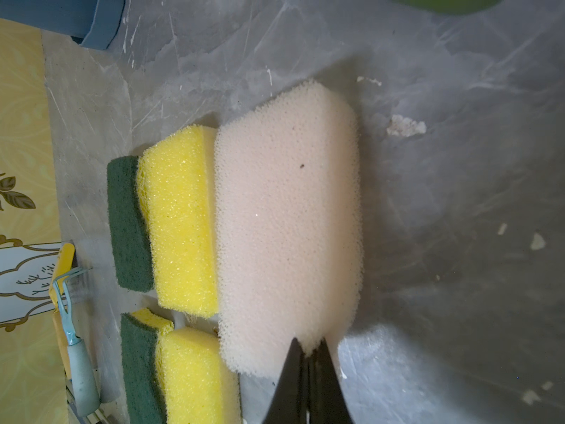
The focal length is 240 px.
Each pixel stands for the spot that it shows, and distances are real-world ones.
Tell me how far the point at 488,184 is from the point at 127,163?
0.250 m

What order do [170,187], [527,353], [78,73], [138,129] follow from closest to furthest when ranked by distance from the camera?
1. [527,353]
2. [170,187]
3. [138,129]
4. [78,73]

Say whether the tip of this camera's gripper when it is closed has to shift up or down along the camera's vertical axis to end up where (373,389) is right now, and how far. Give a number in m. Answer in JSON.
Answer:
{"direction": "down", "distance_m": 0.027}

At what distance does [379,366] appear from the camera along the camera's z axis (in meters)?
0.106

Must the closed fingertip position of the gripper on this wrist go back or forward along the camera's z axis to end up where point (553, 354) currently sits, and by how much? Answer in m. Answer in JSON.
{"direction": "back", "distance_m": 0.026}

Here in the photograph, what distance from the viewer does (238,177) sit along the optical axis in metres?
0.114

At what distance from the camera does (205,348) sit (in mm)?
171

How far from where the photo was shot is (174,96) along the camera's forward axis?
0.204 metres

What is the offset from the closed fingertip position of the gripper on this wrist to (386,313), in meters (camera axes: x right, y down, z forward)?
(0.037, -0.009, 0.008)

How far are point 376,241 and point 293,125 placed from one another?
0.193ft

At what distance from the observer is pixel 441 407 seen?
90 mm

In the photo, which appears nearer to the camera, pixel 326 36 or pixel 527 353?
pixel 527 353

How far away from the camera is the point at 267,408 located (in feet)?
0.512

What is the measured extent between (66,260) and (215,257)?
40.6 centimetres

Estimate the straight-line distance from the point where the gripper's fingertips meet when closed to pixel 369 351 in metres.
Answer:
0.036

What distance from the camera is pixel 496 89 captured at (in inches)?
2.93

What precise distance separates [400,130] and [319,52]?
0.183 feet

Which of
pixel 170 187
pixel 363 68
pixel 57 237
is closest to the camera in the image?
pixel 363 68

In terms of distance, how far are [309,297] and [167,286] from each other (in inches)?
5.58

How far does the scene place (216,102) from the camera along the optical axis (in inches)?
6.68

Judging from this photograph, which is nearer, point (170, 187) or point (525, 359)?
point (525, 359)

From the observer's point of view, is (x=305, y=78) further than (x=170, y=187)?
No

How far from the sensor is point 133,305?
28.9 cm

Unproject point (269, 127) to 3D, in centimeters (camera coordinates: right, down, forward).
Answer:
(-0.5, -3.4, 10.4)

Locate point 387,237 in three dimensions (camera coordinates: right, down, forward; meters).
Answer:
(0.046, 0.010, 0.100)

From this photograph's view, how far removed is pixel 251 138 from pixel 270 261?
5.3 centimetres

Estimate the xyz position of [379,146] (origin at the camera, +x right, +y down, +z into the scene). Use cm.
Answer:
(4.3, -2.6, 10.0)
